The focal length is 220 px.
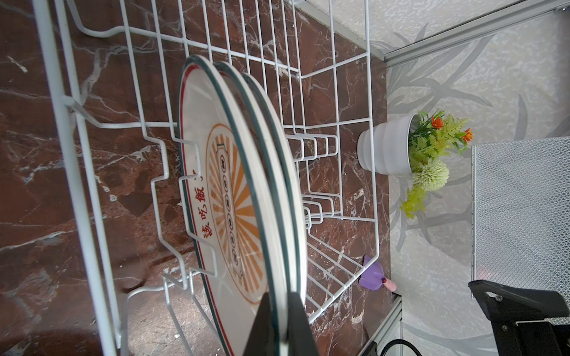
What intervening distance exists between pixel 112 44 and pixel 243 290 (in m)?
0.235

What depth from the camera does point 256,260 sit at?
124 mm

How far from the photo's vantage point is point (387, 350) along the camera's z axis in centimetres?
65.0

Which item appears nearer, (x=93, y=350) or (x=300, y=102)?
(x=93, y=350)

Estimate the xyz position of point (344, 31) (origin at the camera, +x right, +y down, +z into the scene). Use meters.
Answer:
(0.135, -0.315, 0.506)

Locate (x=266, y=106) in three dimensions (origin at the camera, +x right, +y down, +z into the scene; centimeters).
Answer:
(-0.9, -3.2, 10.5)

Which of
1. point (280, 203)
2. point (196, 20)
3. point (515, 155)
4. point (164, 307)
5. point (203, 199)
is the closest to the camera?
point (280, 203)

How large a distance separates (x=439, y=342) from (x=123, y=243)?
0.903 metres

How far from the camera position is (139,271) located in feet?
0.712

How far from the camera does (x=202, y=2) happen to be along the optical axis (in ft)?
0.850

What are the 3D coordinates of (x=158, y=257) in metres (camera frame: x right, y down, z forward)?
(-0.134, 0.079, 0.228)

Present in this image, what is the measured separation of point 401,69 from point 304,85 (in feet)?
1.519

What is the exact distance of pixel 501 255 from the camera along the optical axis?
56.1 cm

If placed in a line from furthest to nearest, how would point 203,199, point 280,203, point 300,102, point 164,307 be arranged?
point 300,102 > point 164,307 > point 203,199 > point 280,203

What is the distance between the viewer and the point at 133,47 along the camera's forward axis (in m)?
0.212

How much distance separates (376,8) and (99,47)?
513mm

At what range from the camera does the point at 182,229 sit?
24.5cm

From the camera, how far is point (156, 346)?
0.228 m

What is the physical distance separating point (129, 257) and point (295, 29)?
38.4 centimetres

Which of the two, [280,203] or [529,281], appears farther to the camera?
[529,281]

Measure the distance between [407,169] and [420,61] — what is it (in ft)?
1.280

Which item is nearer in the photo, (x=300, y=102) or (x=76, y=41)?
(x=76, y=41)

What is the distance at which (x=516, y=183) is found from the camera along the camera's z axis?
0.531 m
